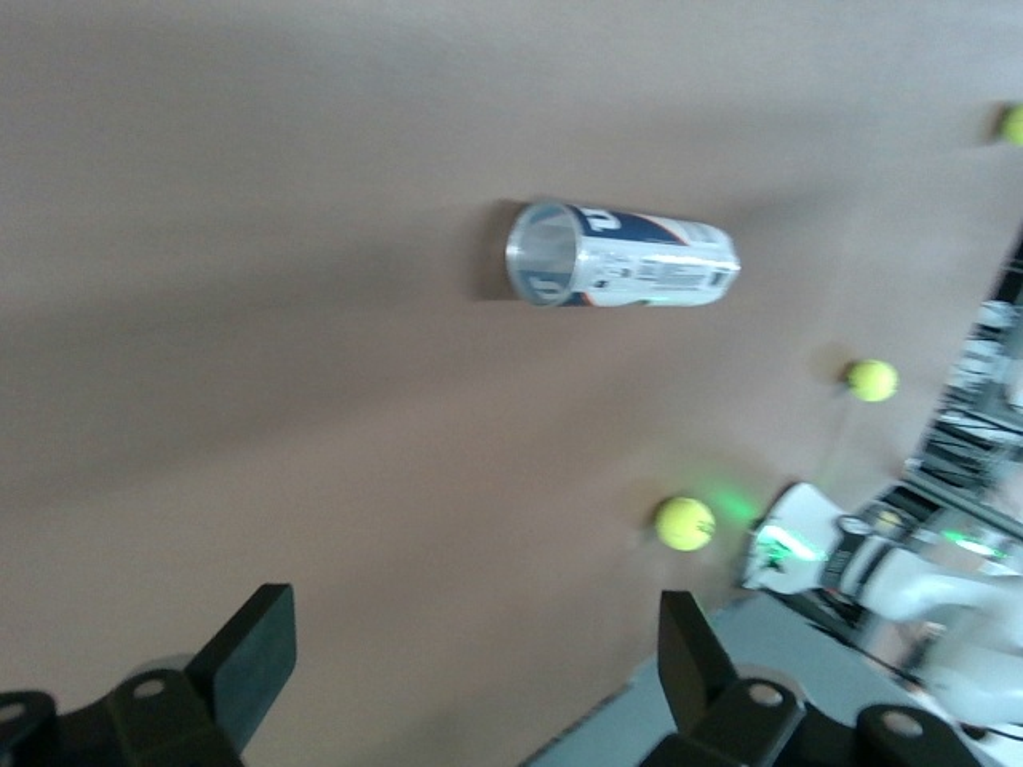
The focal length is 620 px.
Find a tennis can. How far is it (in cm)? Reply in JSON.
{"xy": [619, 256], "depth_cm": 45.1}
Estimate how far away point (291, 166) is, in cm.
34.8
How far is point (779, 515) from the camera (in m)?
1.052
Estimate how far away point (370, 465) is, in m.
0.473
